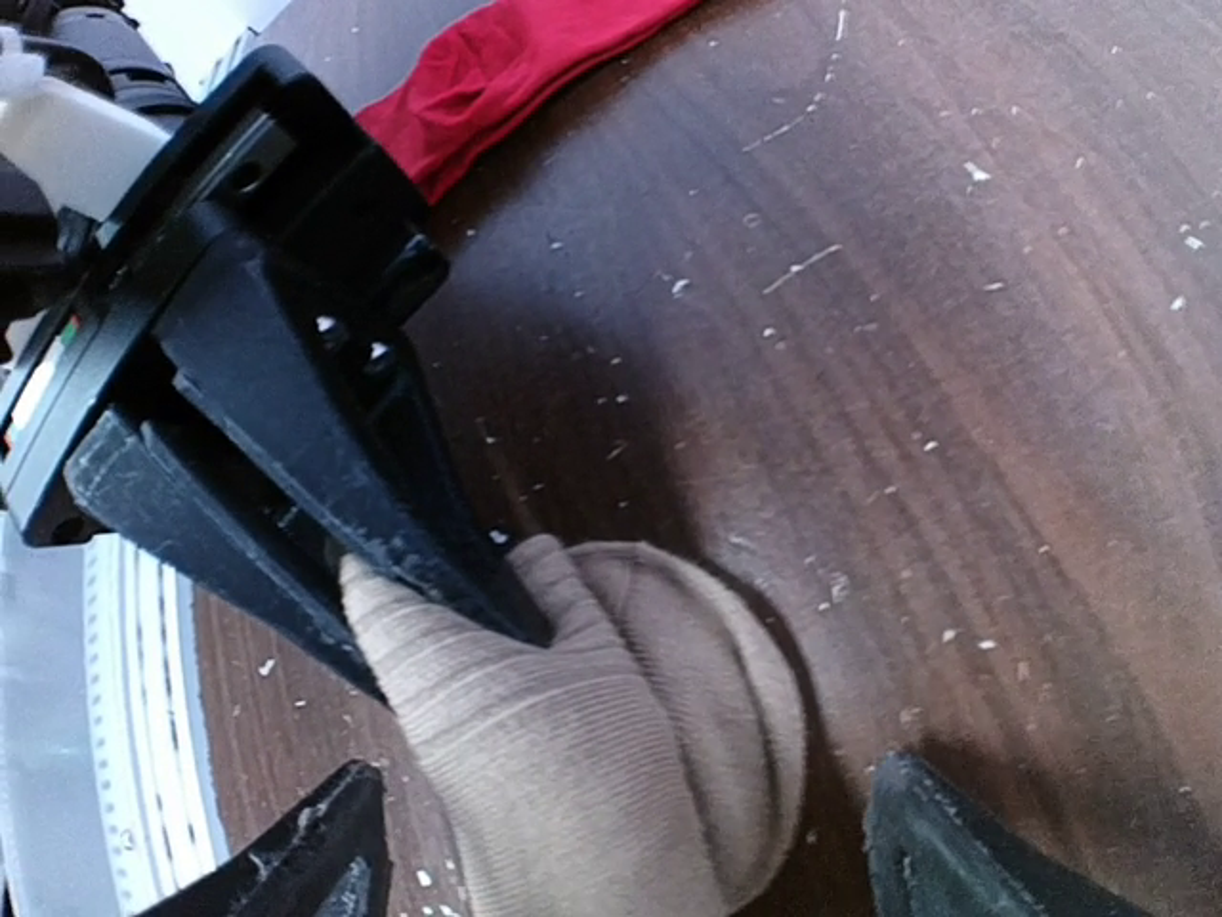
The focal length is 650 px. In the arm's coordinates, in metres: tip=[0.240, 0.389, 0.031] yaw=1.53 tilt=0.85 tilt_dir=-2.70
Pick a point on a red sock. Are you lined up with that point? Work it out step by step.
Red sock: pixel (503, 58)
Where the gripper would land if lowered vertically: (629, 803)
Offset right in the picture ~ -0.045 m
Offset up in the picture ~ 0.201 m
Picture right, in the arm's axes = (cos(yaw), sin(yaw)) = (cos(1.53), sin(1.53)) = (0.041, 0.999)
Picture up, in the arm's axes = (-sin(yaw), cos(yaw)) = (-0.999, 0.041)
Move = offset right * picture right + offset up * picture up = -0.045 * (0.041, 0.999) + 0.201 * (-0.999, 0.041) = (-0.203, -0.037) m
Target = tip + move = (0.240, 0.389) + (-0.203, -0.037) = (0.037, 0.352) m
Distance to move = sqrt((-0.203)**2 + (-0.037)**2) = 0.206 m
Lined up (within 0.02 m)? 0.206 >= 0.02, so no
